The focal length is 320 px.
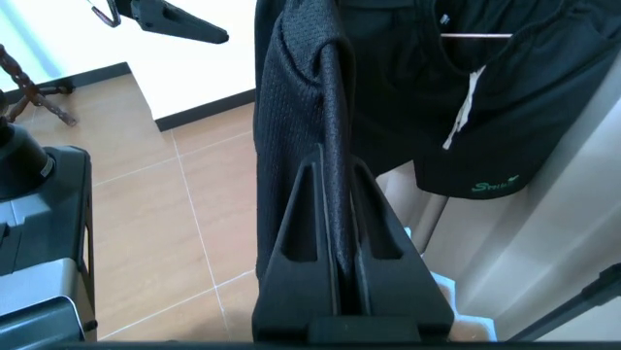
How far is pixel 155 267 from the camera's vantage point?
4.080 ft

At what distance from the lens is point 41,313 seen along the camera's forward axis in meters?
0.339

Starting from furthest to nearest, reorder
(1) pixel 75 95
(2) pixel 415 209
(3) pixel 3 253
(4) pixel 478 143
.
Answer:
(1) pixel 75 95 > (2) pixel 415 209 > (4) pixel 478 143 > (3) pixel 3 253

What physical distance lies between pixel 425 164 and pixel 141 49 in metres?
1.506

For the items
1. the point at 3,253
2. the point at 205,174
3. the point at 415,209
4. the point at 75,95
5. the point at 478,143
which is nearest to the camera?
the point at 3,253

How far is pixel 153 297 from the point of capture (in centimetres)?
116.4

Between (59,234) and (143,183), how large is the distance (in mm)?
1254

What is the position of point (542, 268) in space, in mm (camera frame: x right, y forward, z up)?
(572, 766, -229)

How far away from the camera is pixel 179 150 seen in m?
1.682

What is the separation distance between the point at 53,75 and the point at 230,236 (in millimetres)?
1793

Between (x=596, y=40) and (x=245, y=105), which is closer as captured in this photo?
(x=596, y=40)

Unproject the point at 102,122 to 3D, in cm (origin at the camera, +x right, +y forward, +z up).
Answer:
(-126.2, 187.1, 32.0)

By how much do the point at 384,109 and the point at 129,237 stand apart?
4.148ft

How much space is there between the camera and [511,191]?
678 millimetres

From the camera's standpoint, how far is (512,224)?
747 mm

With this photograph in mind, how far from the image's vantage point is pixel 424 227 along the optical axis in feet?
3.399

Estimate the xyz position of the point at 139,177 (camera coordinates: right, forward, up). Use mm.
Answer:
(-866, 1568, -8)

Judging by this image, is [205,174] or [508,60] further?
[205,174]

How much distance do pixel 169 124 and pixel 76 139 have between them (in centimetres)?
55.2

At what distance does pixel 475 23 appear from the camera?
0.465 meters

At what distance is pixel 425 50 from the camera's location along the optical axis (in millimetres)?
453

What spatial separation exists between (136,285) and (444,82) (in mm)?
1270

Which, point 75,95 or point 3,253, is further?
point 75,95
